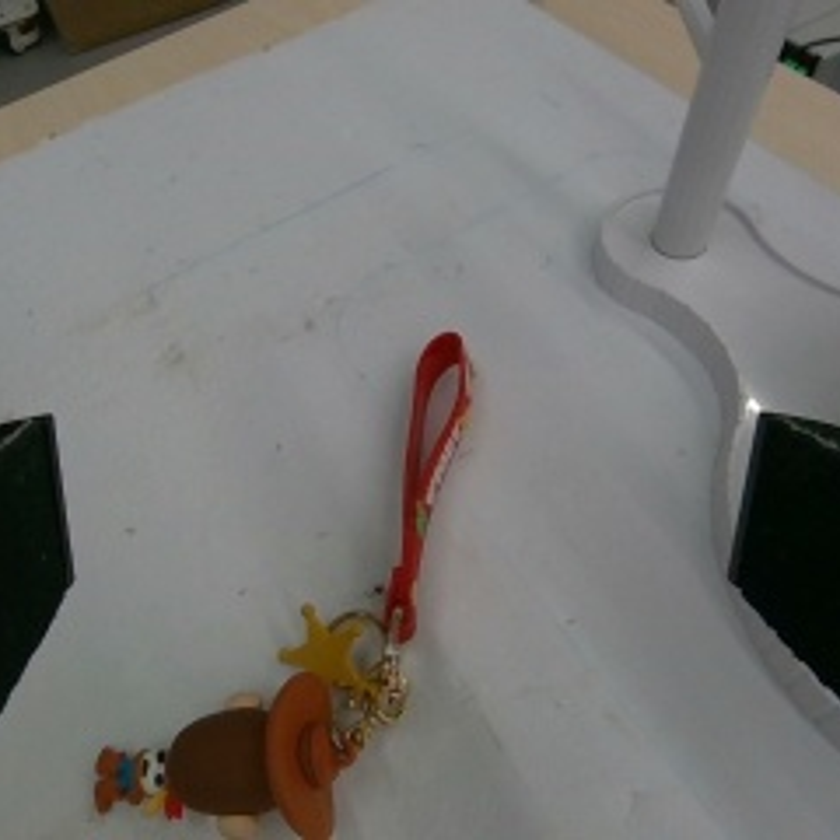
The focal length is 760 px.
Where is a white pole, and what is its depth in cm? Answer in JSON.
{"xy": [698, 176], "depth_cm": 25.5}
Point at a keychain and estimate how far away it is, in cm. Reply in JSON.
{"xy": [253, 761], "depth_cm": 19.1}
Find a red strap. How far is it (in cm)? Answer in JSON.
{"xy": [446, 358], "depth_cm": 27.1}
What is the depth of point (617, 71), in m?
0.369
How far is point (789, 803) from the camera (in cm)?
19.2
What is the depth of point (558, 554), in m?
0.237
